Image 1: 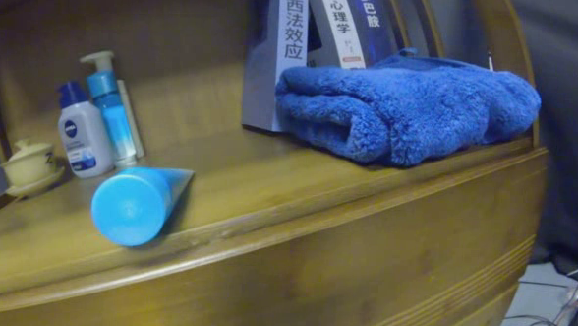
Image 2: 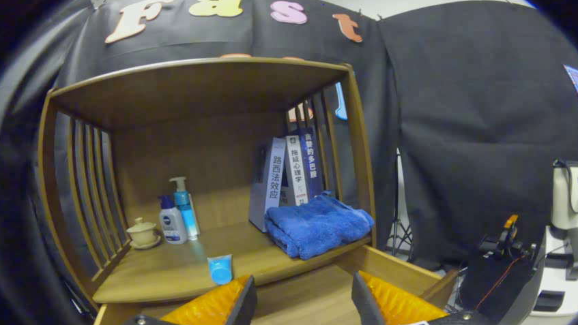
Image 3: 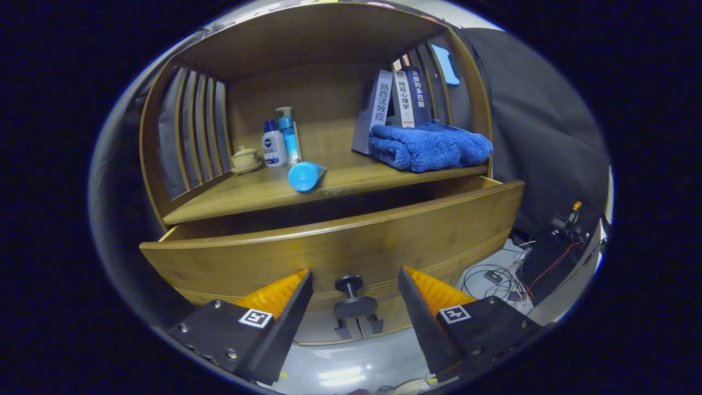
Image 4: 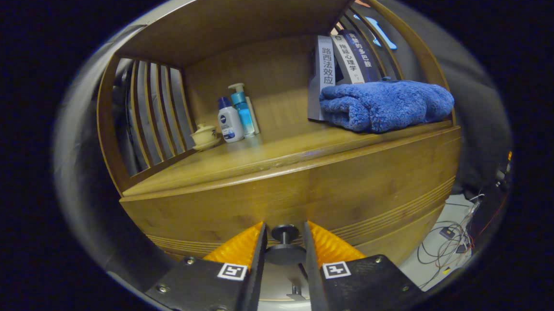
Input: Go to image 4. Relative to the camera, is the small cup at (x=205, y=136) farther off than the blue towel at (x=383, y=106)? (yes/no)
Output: yes
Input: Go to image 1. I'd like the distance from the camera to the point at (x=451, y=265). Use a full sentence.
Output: The point at (x=451, y=265) sits 17.6 cm from the camera.
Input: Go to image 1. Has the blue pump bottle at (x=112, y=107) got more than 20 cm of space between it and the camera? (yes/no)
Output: yes
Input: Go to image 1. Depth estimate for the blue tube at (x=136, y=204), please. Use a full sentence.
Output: The blue tube at (x=136, y=204) sits 10.9 cm from the camera.
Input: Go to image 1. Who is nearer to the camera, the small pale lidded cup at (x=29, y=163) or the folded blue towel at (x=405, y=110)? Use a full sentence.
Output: Weighing the small pale lidded cup at (x=29, y=163) against the folded blue towel at (x=405, y=110) for camera distance, the nearer is the folded blue towel.
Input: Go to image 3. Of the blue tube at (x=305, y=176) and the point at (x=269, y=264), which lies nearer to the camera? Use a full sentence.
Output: Depth-wise, of the blue tube at (x=305, y=176) and the point at (x=269, y=264), the nearer is the point at (x=269, y=264).
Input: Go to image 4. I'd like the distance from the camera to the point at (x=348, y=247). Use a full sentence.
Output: Along the camera's viewing axis, the point at (x=348, y=247) is 8.3 cm out.
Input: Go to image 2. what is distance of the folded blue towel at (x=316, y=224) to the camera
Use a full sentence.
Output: The camera is separated from the folded blue towel at (x=316, y=224) by 35.0 cm.
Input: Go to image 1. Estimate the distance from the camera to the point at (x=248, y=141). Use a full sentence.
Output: The point at (x=248, y=141) sits 34.9 cm from the camera.
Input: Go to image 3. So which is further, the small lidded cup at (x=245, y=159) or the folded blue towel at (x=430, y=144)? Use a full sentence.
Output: Given the small lidded cup at (x=245, y=159) and the folded blue towel at (x=430, y=144), the farther one from the lens is the small lidded cup.
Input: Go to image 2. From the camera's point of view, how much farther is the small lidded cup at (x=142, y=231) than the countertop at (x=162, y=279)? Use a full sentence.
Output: The depth of the small lidded cup at (x=142, y=231) exceeds that of the countertop at (x=162, y=279) by 14.2 cm.
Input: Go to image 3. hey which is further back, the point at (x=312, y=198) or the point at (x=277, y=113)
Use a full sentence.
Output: Of the point at (x=312, y=198) and the point at (x=277, y=113), the camera is farther from the point at (x=277, y=113).
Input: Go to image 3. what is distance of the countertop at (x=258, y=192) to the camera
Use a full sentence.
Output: The countertop at (x=258, y=192) lies at roughly 21.5 cm from the camera.
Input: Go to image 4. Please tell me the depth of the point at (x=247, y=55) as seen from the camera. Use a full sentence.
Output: The range from the camera to the point at (x=247, y=55) is 41.1 cm.
